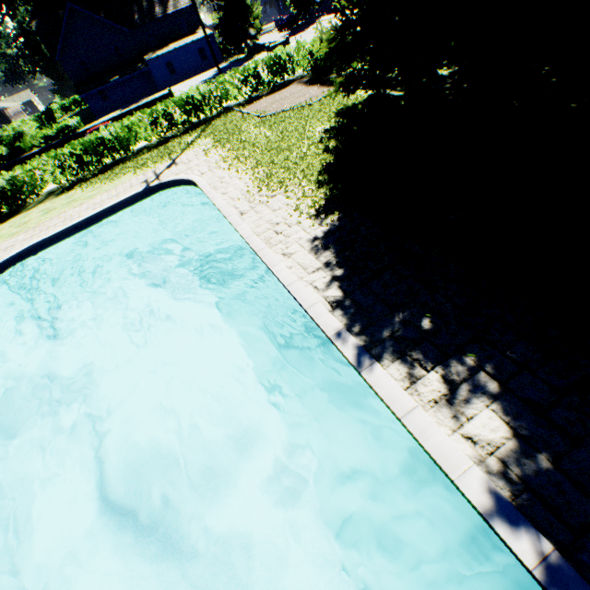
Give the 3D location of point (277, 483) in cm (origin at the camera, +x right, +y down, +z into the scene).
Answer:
(-34, 375, 586)

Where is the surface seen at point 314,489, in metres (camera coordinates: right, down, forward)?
(0.38, 3.68, 5.60)

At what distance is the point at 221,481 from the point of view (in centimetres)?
623

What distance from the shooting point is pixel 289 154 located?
439 inches

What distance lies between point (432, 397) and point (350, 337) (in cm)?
148

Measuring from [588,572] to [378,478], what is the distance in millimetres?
3131

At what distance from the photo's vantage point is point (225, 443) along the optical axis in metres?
6.80

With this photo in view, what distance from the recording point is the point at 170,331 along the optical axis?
1043 centimetres

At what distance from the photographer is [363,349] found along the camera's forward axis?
468 centimetres

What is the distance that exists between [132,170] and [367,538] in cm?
1886

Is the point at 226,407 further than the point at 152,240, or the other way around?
the point at 152,240

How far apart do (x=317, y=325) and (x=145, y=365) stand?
674 centimetres

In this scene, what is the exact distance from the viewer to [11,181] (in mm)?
16984

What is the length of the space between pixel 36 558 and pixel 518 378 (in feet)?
32.4

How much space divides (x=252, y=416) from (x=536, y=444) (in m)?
5.46

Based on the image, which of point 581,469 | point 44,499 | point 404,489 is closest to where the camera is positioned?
point 581,469

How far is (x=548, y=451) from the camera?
127 inches

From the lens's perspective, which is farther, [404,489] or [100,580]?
[100,580]

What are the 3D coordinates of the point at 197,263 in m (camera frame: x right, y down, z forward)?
(-4.41, -1.44, 13.37)

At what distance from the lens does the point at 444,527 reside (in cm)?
466

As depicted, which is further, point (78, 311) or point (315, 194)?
point (78, 311)

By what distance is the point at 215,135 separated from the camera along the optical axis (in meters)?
16.2

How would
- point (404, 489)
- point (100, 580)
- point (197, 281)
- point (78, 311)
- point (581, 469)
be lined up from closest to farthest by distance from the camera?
point (581, 469)
point (404, 489)
point (100, 580)
point (197, 281)
point (78, 311)
